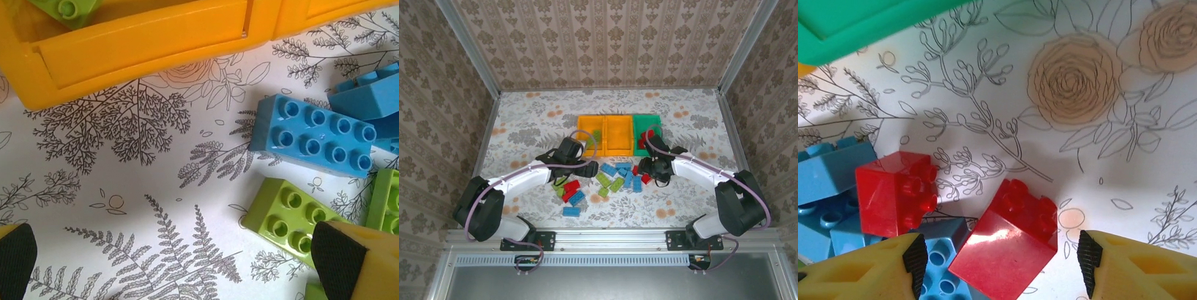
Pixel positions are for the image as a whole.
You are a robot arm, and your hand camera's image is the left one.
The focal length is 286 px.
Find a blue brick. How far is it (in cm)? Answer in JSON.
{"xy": [314, 135], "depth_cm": 15.3}
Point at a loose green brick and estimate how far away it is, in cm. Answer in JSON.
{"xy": [286, 219], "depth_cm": 14.5}
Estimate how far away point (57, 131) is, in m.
0.147
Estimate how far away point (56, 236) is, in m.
0.142
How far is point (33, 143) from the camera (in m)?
0.144
